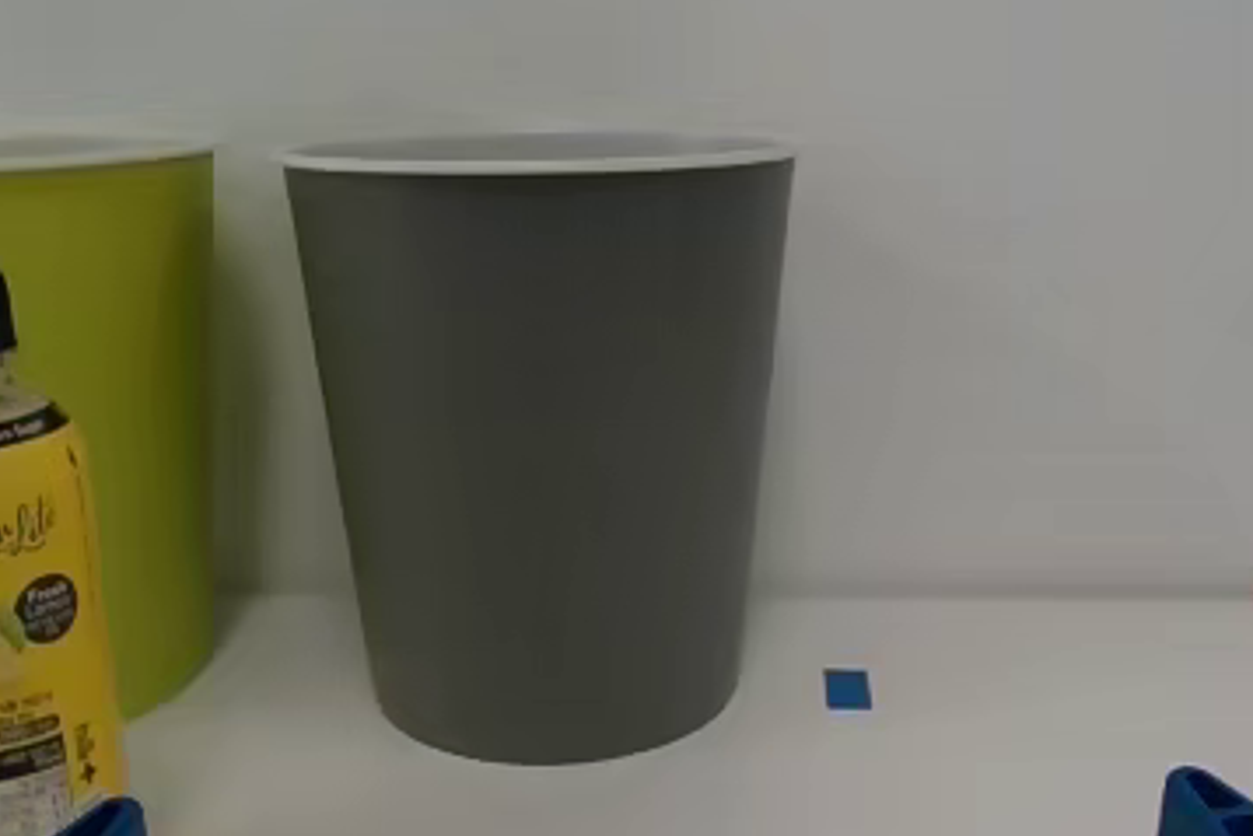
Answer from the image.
Query: I need the width of the gray bin. Use centimeters. Roughly is fine.
Result: 17
Query: Could you estimate how far the gray bin is from the camera? Use centimeters. Roughly is fine.
Result: 49
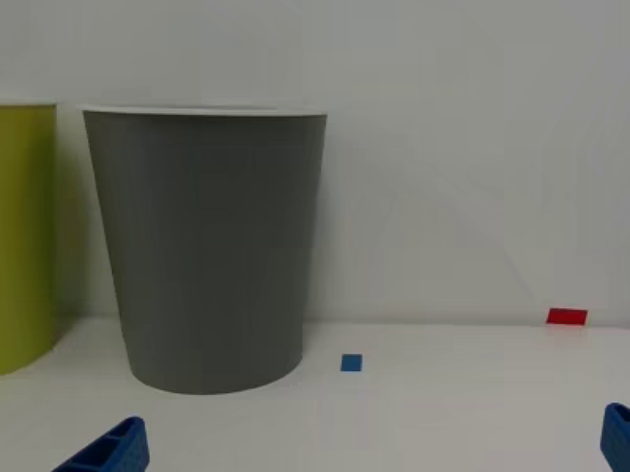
Query: Could you estimate how far the light green bin seen at (24,233) is from the camera? Use centimeters. Roughly is fine.
Result: 52
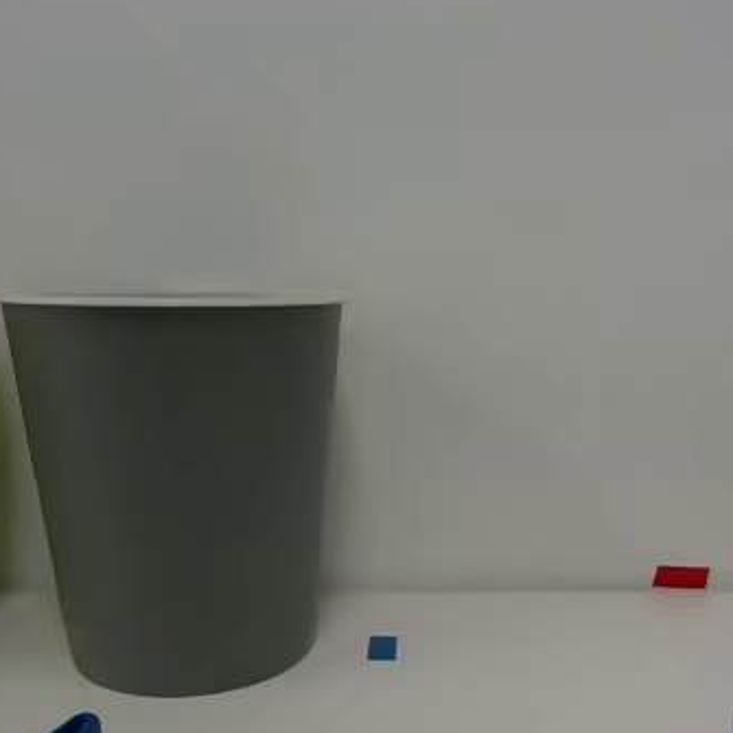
Query: Could you estimate how far the gray bin is from the camera? Use centimeters. Roughly is fine.
Result: 47
